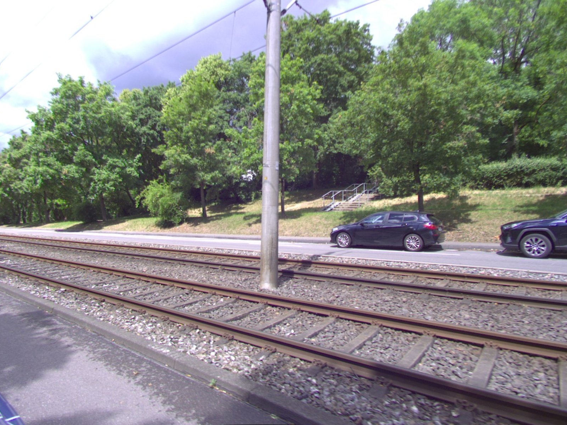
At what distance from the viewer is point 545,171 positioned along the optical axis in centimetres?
2040

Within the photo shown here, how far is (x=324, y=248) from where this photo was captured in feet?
46.6

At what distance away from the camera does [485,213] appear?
16.8 m

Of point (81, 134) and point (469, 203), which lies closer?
point (469, 203)

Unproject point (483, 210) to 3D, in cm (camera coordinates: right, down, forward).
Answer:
(932, -10, 1712)

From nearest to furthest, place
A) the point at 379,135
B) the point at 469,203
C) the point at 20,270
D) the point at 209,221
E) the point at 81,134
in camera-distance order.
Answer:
the point at 20,270, the point at 379,135, the point at 469,203, the point at 209,221, the point at 81,134

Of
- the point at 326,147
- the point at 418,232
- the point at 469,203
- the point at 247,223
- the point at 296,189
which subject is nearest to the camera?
the point at 418,232

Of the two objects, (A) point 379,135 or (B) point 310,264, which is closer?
(B) point 310,264

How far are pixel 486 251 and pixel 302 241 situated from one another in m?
7.91

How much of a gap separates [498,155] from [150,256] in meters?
25.7

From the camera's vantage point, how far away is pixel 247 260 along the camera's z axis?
35.9 ft

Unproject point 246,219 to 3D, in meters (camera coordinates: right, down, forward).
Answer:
(-2.67, 0.47, 24.80)

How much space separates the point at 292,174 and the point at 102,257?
473 inches

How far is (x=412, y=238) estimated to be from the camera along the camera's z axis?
12.7m

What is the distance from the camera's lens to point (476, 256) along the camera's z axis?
425 inches

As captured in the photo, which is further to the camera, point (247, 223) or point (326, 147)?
point (326, 147)

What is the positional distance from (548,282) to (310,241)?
1127 cm

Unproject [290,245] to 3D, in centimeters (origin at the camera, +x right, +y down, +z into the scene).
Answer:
(27, 142, 1587)

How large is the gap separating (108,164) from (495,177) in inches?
1215

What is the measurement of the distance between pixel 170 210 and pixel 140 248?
12657 millimetres

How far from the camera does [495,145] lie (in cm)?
2509

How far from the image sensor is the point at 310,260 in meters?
9.68

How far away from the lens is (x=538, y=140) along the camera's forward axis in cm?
3381
